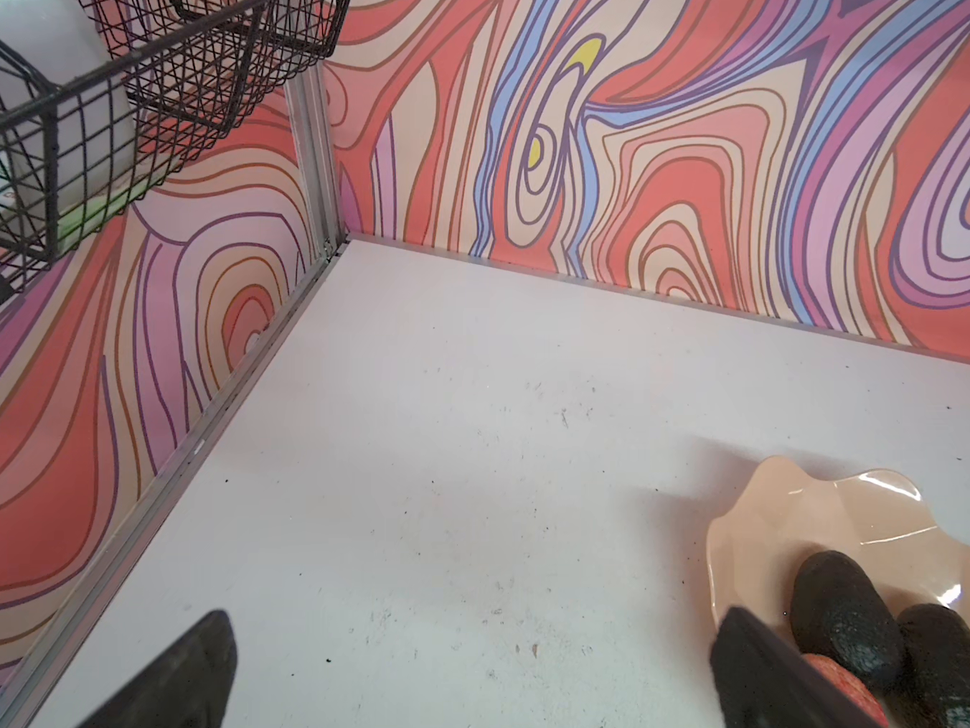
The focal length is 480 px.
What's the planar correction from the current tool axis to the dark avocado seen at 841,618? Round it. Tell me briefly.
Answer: Shift 26 cm to the right and 20 cm down.
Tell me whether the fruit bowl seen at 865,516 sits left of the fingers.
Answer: No
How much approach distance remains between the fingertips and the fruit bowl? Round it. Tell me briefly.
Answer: Still 23 cm.
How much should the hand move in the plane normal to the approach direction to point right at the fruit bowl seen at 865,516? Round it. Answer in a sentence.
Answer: It's 32 cm to the right and 18 cm down in the gripper's frame.
